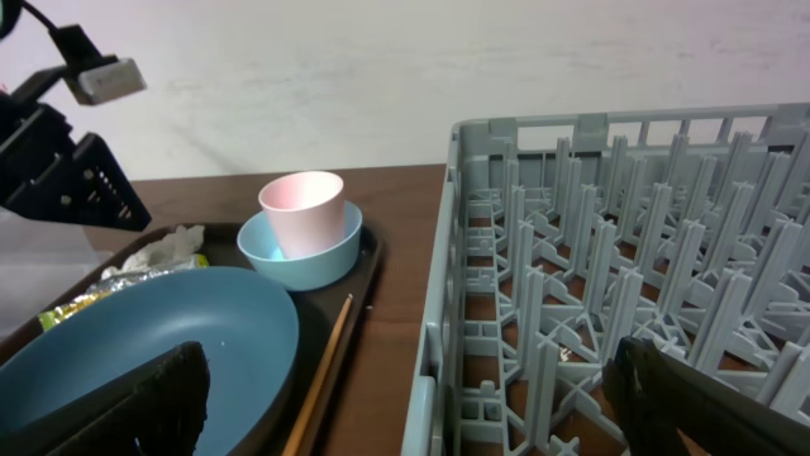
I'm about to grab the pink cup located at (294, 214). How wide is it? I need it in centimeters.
It's about 6.5 centimeters across.
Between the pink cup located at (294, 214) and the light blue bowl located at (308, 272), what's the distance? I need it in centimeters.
Around 5.5 centimeters.
